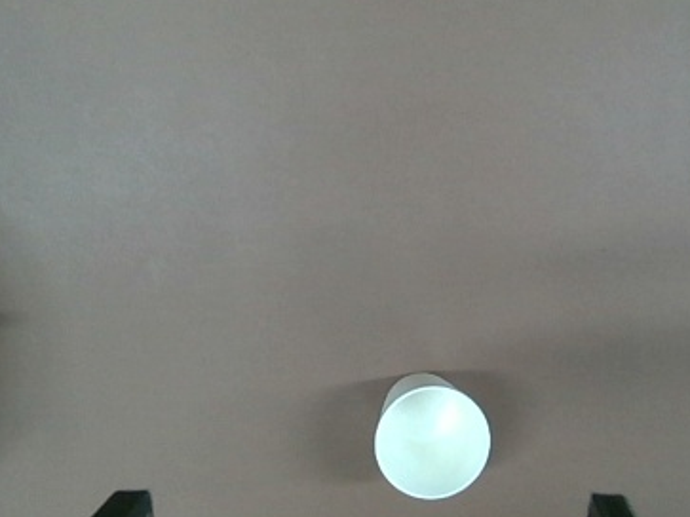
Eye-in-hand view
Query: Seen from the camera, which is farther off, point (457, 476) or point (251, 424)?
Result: Point (251, 424)
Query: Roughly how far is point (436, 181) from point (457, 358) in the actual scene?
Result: 5.4 in
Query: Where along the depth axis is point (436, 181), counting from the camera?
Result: 21.8 in
